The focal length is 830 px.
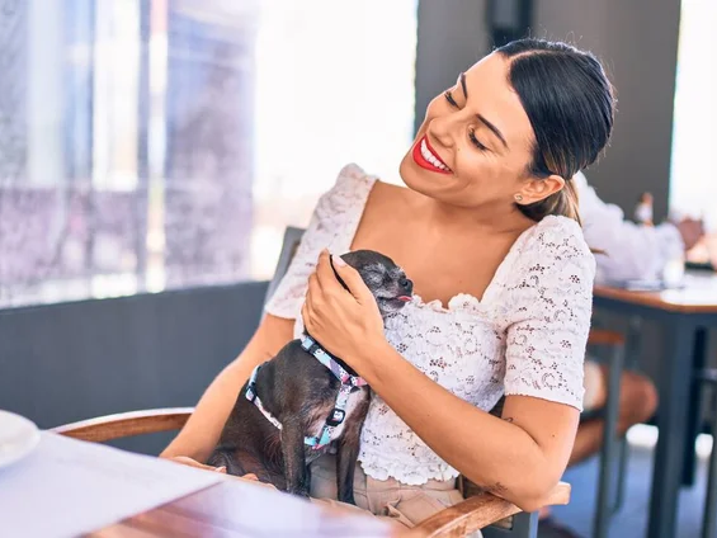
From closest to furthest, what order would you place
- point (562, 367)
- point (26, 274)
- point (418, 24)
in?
1. point (562, 367)
2. point (26, 274)
3. point (418, 24)

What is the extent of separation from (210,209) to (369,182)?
1.55m

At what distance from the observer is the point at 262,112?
3336mm

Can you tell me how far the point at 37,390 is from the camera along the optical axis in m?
2.46

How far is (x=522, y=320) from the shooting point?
4.38ft

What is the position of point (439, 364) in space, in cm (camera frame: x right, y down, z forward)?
(14, 16, 140)

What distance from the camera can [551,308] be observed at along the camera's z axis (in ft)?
4.29

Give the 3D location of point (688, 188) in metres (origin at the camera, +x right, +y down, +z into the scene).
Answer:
(1.89, -0.46, 4.75)

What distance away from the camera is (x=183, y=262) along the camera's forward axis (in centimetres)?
306

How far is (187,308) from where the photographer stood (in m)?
2.99

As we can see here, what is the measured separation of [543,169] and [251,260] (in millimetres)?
2063

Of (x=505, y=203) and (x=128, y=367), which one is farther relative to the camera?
(x=128, y=367)

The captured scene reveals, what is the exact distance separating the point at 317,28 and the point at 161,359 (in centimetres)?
161

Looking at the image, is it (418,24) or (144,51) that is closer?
(144,51)

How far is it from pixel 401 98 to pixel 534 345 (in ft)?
10.2

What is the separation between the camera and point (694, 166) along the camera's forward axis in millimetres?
4758

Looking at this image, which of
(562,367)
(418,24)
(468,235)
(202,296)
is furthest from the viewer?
(418,24)

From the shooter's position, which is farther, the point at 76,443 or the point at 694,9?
the point at 694,9

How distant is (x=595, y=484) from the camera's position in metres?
3.79

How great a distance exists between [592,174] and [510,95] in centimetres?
350

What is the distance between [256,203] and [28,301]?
1.10 m

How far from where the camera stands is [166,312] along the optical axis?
2909 millimetres

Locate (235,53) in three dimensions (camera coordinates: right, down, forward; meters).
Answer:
(-0.48, -0.84, 3.20)
